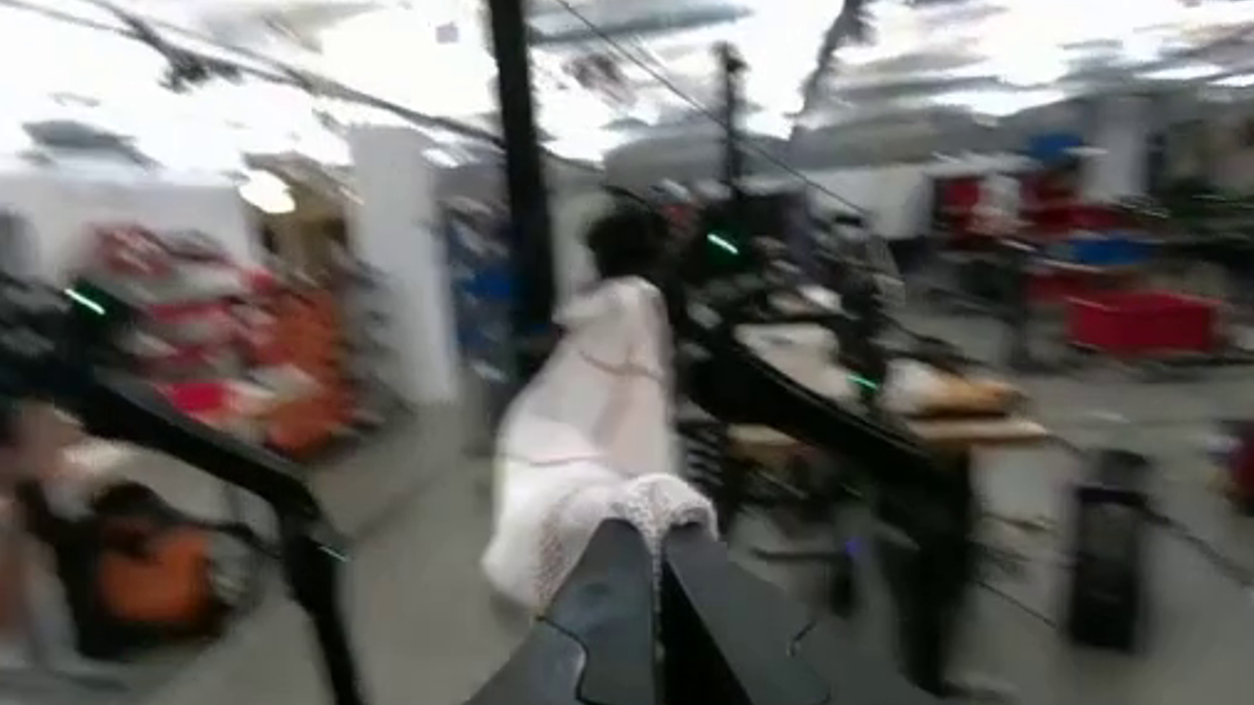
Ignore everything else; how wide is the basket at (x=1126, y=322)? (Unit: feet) 1.0
